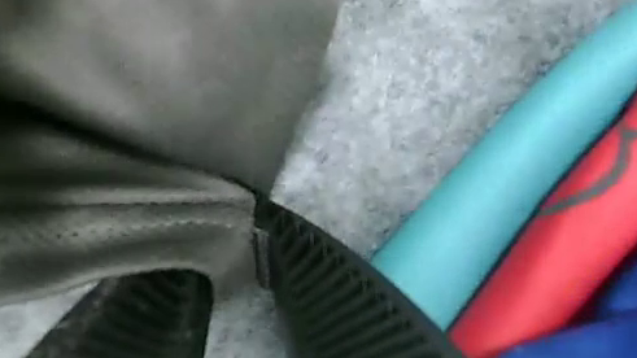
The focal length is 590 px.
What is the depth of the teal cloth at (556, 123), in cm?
11.7
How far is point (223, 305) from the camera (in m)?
0.126
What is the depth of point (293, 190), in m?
0.122
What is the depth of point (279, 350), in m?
0.132
